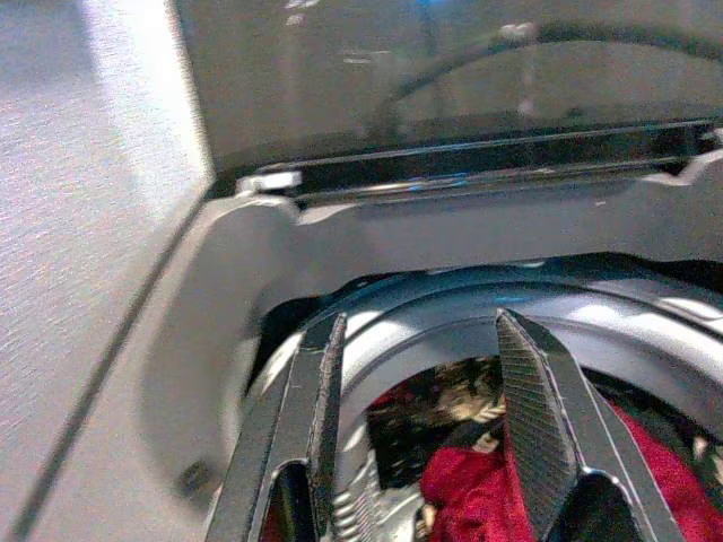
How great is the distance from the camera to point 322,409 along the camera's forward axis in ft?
0.25

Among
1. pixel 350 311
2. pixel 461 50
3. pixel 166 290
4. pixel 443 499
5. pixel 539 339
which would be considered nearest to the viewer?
pixel 539 339

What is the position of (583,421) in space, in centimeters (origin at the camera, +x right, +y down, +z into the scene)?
(3.5, 2.4, 7.2)

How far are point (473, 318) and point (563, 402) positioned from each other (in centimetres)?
38.4

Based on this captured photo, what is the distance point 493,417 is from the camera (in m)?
0.52

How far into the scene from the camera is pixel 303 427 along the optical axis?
0.236 feet

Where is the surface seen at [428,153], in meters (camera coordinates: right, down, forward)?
(0.048, -0.086, 0.341)

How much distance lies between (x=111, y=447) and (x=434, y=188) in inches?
10.52

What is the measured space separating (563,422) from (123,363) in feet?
0.56

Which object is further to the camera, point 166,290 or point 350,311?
point 350,311

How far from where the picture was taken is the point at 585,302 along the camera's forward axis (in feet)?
1.42

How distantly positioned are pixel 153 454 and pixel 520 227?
0.30m

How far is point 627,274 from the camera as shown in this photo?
421mm

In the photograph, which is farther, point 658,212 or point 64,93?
point 64,93

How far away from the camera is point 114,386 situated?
0.17 m

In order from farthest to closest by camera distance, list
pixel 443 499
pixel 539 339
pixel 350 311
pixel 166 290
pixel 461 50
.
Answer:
pixel 443 499 → pixel 350 311 → pixel 461 50 → pixel 166 290 → pixel 539 339

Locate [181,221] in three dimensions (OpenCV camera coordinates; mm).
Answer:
(-118, -31, 297)

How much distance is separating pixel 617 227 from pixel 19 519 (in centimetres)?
39.5

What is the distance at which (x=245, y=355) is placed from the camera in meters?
0.31

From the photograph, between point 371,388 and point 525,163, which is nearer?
point 525,163

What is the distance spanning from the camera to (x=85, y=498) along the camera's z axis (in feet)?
0.45

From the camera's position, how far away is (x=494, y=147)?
0.34 m

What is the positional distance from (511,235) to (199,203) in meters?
0.24
